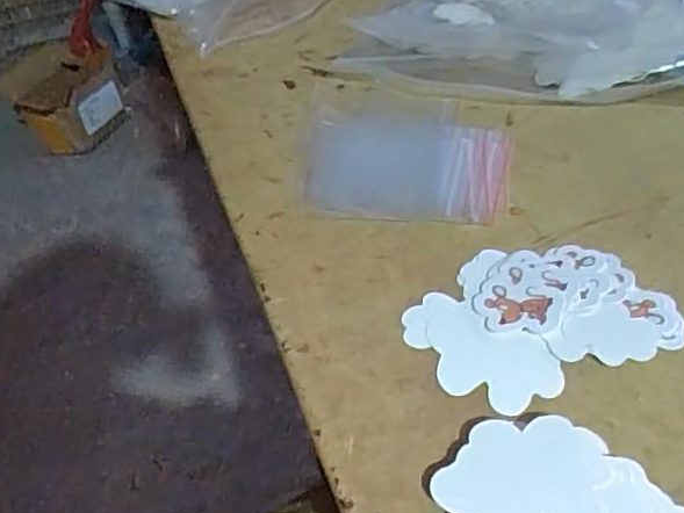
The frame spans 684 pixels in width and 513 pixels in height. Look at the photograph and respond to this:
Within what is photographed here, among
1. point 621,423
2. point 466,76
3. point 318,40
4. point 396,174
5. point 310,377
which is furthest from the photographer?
point 318,40

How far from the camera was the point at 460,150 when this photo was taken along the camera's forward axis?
0.400m

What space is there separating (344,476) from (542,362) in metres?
0.101

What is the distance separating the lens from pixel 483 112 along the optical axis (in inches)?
17.22

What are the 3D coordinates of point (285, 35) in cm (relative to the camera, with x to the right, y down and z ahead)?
(-4.6, -18.0, 53.9)

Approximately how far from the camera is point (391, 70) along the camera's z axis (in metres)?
0.474

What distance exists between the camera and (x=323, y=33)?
0.527m

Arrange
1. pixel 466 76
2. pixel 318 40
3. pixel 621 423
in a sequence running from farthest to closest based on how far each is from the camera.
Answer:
pixel 318 40 > pixel 466 76 > pixel 621 423

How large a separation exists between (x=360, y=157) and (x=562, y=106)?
0.466 ft

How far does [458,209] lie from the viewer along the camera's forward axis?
14.49 inches

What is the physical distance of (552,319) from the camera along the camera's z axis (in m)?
0.305

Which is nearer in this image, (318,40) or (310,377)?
(310,377)

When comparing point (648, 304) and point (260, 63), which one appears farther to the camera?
point (260, 63)

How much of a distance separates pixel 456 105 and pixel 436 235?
0.422 feet

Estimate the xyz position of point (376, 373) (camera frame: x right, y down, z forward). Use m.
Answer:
(0.016, 0.053, 0.302)

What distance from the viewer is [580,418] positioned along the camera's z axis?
10.86 inches

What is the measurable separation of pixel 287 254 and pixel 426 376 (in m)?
0.108

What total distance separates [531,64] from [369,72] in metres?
0.115

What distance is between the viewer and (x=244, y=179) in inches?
16.26

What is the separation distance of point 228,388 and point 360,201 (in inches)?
36.82

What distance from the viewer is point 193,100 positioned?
1.577 ft

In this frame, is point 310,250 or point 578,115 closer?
point 310,250

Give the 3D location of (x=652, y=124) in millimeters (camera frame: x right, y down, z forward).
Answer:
(198, -84, 412)
